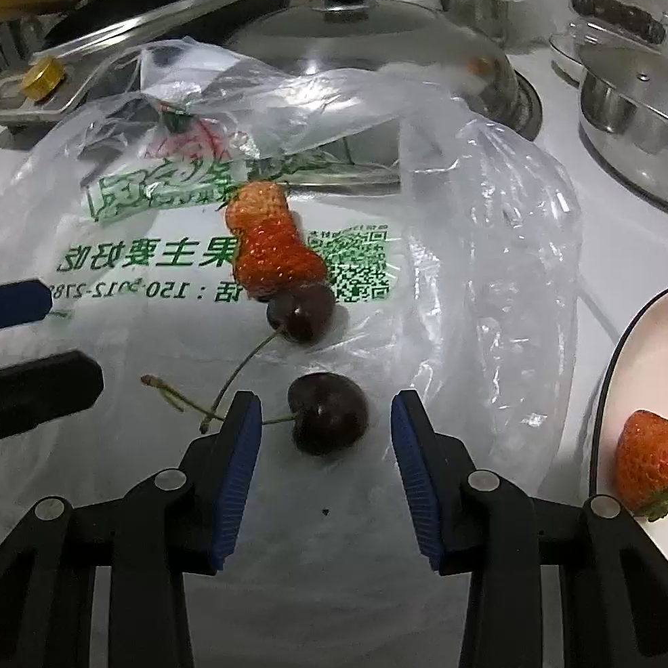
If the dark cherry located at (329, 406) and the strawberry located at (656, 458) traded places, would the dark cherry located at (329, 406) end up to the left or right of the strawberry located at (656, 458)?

Right.

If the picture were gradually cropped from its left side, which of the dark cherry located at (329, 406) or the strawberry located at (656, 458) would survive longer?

The strawberry.

